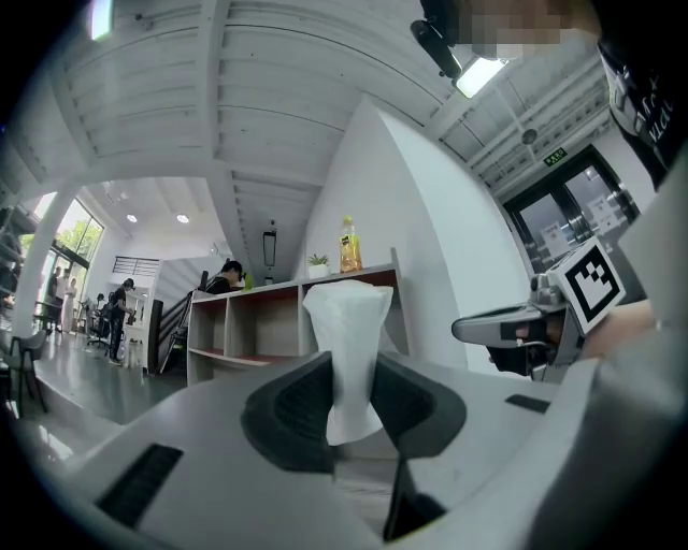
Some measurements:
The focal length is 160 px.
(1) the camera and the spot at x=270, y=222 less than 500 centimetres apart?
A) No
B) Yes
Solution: B)
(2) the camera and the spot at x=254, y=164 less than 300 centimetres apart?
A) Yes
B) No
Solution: A)
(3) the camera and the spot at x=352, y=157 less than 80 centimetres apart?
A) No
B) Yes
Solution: A)
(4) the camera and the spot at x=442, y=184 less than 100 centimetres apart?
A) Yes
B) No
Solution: A)
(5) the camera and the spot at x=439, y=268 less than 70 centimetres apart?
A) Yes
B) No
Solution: A)
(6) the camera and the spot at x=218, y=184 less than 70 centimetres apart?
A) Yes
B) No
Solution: B)
